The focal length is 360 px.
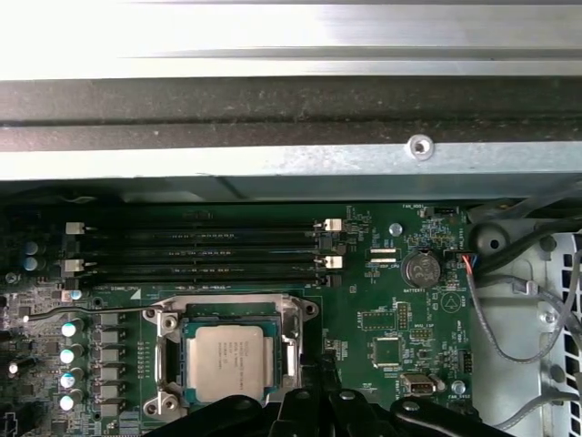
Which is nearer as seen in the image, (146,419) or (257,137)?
(257,137)

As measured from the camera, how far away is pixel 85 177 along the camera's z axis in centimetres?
6.7

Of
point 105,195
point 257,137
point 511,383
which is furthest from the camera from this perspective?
point 511,383

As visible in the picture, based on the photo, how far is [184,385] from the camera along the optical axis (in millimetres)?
205

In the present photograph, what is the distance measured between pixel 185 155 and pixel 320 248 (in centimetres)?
13.9

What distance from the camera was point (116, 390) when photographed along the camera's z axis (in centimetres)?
20.3

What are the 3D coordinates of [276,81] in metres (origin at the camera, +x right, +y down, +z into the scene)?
(-0.003, -0.026, 0.066)

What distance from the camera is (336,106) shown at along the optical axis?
66mm

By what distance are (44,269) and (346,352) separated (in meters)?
0.186

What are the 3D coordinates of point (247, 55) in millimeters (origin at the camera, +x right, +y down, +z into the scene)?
(-30, -115, 244)

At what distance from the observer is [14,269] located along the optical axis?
212 mm

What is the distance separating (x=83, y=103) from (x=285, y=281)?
0.525 ft

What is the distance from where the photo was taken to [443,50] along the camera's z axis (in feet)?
0.804

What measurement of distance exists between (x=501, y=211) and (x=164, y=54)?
9.14 inches

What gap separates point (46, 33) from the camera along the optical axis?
242 millimetres

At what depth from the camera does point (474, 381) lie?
22.8 cm

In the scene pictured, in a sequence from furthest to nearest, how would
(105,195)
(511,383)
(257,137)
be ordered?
(511,383), (105,195), (257,137)

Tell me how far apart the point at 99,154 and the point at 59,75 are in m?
0.230

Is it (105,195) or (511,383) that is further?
(511,383)

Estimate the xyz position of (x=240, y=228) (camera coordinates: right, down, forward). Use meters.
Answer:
(-0.030, 0.003, 0.214)

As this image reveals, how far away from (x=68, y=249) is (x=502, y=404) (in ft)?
0.911

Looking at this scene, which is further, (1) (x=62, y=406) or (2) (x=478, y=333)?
(2) (x=478, y=333)

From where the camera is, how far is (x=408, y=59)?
0.245 metres
